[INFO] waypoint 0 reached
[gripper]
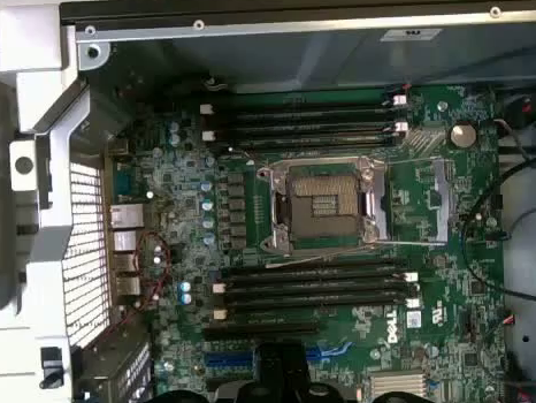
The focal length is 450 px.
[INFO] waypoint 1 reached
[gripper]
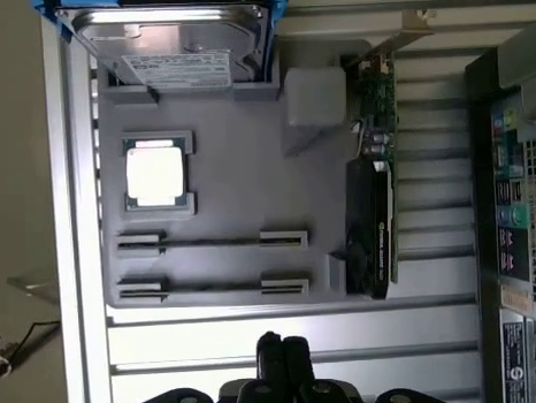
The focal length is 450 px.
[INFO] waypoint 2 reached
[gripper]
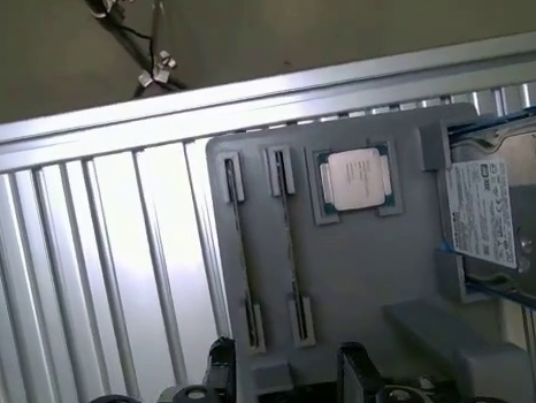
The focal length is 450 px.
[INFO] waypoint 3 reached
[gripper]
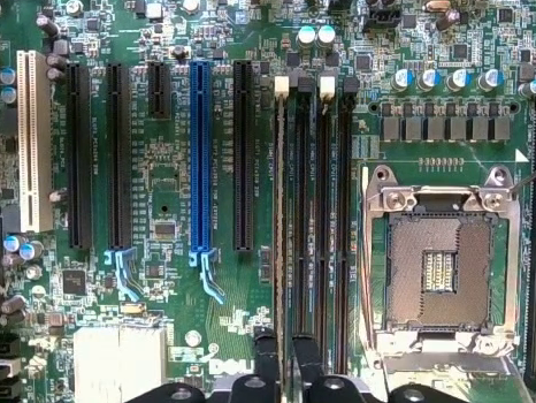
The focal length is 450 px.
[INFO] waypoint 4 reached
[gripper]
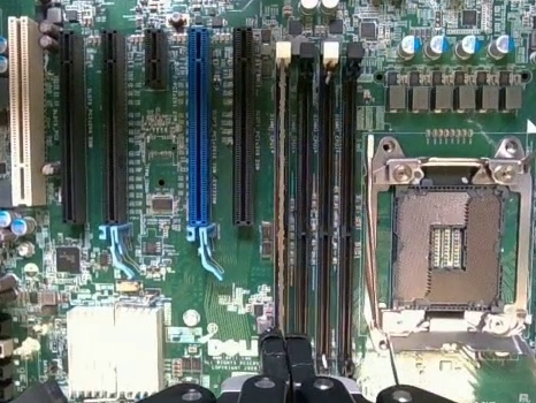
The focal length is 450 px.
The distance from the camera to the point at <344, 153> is 21.3 cm.
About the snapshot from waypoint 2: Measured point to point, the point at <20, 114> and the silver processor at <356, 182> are 113.4 cm apart.
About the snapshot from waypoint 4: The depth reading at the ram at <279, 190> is 21.4 cm.
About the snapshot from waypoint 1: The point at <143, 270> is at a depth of 34.6 cm.
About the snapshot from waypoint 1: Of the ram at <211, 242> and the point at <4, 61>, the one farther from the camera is the point at <4, 61>.
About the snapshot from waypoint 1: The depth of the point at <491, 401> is 35.7 cm.
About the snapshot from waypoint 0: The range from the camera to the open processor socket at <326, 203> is 36.0 cm.
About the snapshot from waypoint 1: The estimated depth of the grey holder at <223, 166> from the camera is 35.3 cm.
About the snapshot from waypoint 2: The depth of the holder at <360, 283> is 34.4 cm.
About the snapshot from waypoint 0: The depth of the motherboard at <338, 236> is 36.0 cm.
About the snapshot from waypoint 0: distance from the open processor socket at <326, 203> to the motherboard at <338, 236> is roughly 2.8 cm
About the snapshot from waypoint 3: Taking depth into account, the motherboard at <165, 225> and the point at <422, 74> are 14.3 cm apart.
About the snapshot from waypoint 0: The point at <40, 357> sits 20.3 cm from the camera.
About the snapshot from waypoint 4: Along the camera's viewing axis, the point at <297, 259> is 21.5 cm out.
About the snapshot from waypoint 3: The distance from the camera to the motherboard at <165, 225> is 22.4 cm.
